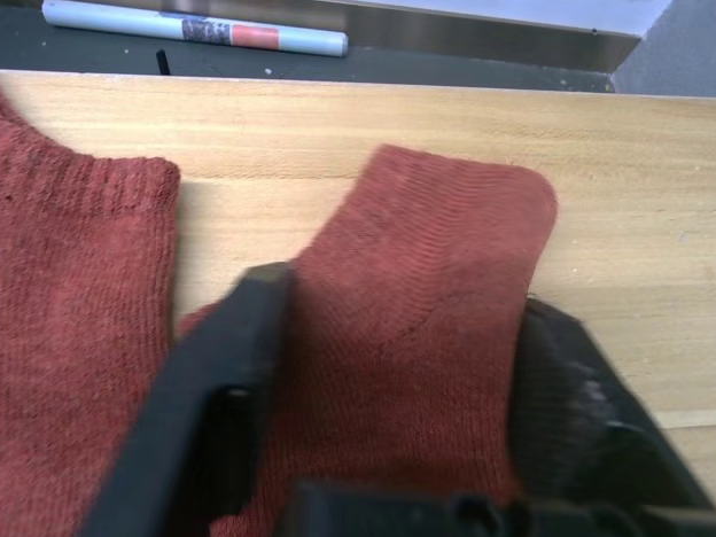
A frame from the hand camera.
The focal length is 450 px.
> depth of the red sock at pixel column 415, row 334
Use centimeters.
8.9 centimeters.
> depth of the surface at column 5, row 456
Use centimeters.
8.7 centimeters.
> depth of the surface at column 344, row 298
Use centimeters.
9.3 centimeters.
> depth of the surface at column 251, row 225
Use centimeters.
12.2 centimeters.
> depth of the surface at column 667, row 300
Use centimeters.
12.4 centimeters.
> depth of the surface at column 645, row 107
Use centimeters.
15.3 centimeters.
